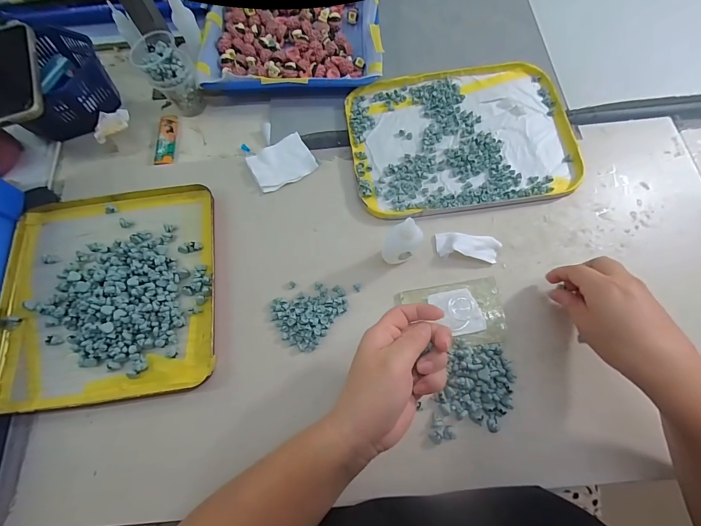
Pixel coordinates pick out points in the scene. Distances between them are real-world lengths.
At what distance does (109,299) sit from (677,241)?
64.1 cm

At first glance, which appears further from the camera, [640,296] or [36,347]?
[36,347]

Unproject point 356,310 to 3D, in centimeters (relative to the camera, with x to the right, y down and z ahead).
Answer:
(0.7, 5.3, 36.7)

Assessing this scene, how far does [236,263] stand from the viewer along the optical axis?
1.268 feet

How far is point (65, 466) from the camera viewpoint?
1.141 feet

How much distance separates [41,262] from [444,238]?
47.8 cm

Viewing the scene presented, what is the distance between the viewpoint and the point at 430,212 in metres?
0.40

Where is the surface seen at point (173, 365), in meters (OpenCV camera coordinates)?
(-0.187, 0.108, 0.350)

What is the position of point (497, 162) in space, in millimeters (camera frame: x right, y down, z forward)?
(184, -126, 415)

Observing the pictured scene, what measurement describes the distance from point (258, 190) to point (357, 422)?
0.987 feet

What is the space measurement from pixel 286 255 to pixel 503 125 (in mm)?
328

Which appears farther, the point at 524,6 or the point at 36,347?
the point at 524,6

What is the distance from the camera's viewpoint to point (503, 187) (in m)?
0.40

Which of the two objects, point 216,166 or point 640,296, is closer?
point 640,296

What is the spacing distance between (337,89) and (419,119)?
123mm

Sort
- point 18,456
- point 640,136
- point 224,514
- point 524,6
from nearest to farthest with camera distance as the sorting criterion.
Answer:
point 224,514
point 18,456
point 640,136
point 524,6

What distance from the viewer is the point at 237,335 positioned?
36.1 cm

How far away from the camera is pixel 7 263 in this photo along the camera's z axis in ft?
1.28

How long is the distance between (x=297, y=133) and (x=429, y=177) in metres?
0.18

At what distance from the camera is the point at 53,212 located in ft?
1.37

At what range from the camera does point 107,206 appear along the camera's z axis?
1.358ft

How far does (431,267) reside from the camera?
38.1 centimetres

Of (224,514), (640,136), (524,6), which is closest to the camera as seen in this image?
(224,514)
